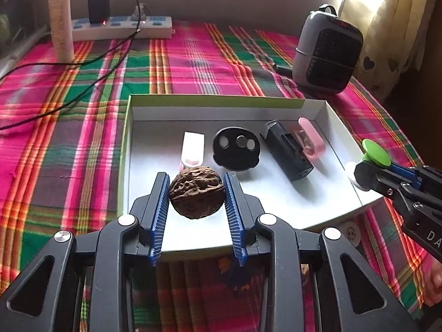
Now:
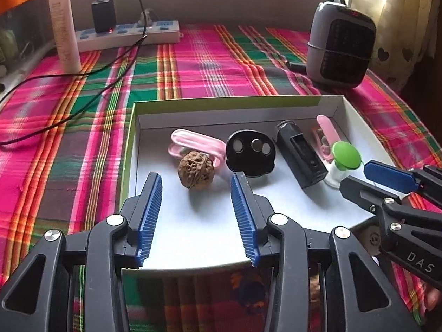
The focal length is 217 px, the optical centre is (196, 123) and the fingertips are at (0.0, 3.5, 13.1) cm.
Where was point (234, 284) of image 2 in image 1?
[222, 269]
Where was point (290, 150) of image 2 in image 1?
[282, 146]
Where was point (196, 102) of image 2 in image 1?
[188, 98]
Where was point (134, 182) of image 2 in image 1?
[127, 171]
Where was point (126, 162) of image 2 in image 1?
[122, 153]
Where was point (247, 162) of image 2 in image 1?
[232, 156]
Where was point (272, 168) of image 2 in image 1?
[256, 163]
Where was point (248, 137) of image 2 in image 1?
[234, 133]
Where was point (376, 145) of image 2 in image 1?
[354, 149]
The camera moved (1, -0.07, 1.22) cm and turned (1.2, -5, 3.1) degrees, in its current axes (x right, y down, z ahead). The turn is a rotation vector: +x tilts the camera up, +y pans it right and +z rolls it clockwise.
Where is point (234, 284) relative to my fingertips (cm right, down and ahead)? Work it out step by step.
In image 1: (222, 269)
Lens distortion: too large to triangulate
Depth ≈ 11.0 cm
Right of the camera ≈ 2.5 cm
Down from the camera ≈ 10.4 cm
Offset = (right, down, depth) - fingertips = (2.5, 10.4, 11.0) - (0.0, 3.5, 13.1) = (2.5, 6.9, -2.1) cm
Between the fingers? no
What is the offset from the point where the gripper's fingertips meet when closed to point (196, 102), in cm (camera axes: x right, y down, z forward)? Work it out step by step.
In image 1: (188, 98)
Lens distortion: too large to triangulate
Depth ≈ 20.6 cm
Right of the camera = (x - centre x) × depth / focal length = (196 - 196) × 20.6 / 217 = 0.0 cm
Down from the camera = (y - centre y) × depth / focal length = (102 - 123) × 20.6 / 217 = -2.0 cm
Offset = (right, down, depth) - fingertips = (0.0, -2.0, 20.6) - (0.0, 3.5, 13.1) = (0.0, -5.5, 7.5) cm
Between the fingers? no
